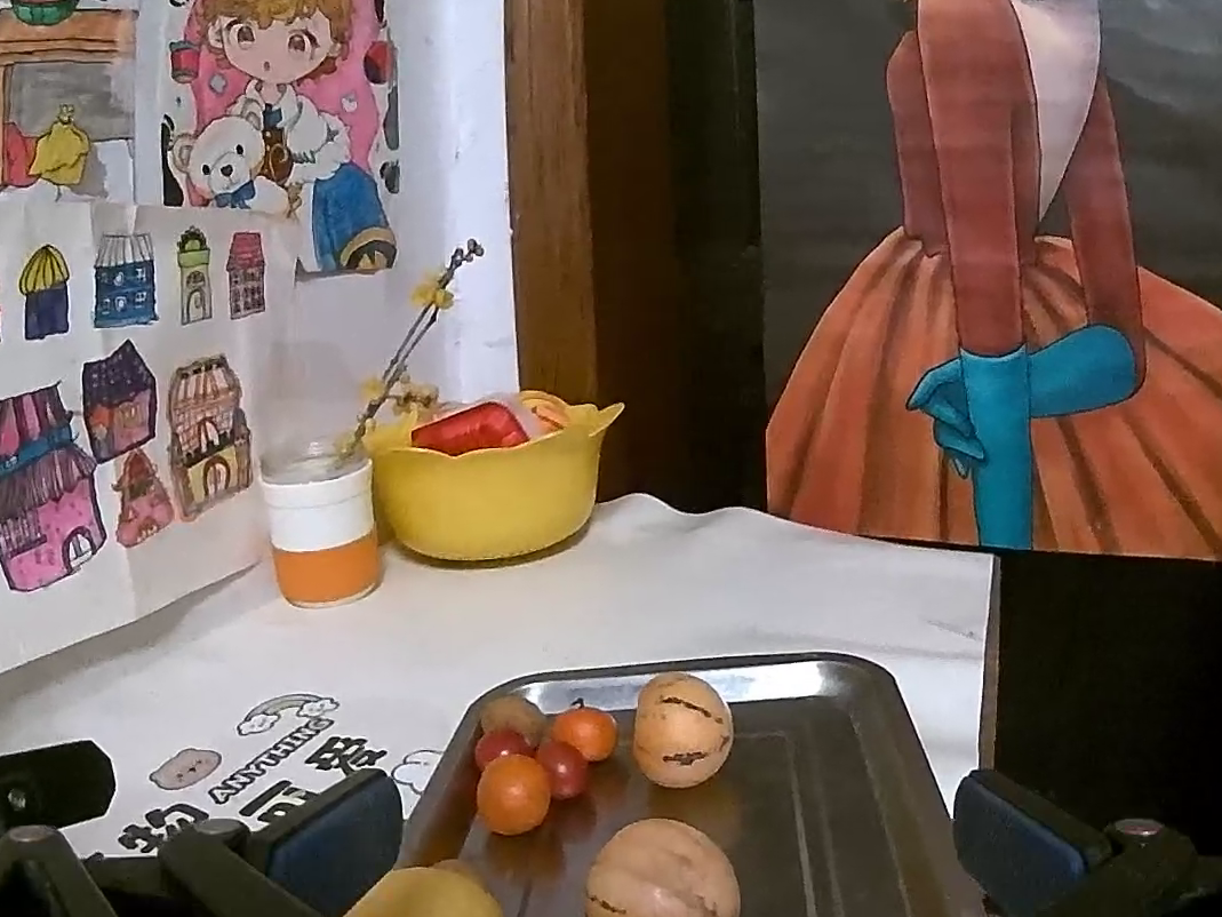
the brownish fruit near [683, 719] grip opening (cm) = 3.9
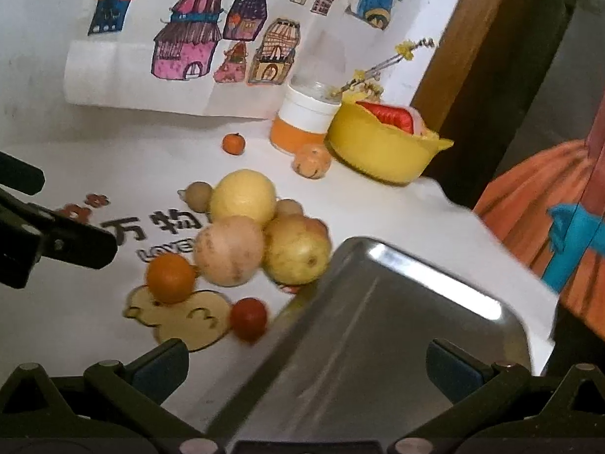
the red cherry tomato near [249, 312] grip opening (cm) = 2.3
